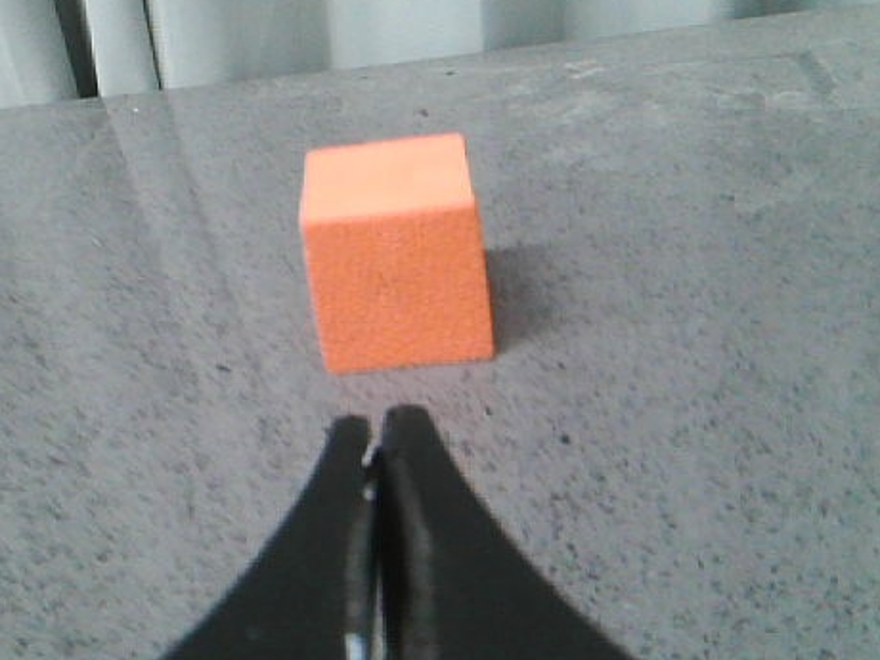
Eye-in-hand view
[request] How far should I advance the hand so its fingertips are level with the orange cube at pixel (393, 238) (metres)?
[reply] I'd say 0.187 metres.
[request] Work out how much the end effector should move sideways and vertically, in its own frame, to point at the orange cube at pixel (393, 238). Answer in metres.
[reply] It's 0.003 metres to the right and 0.040 metres down in the gripper's frame.
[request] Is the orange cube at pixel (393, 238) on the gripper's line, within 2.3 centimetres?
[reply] Nope
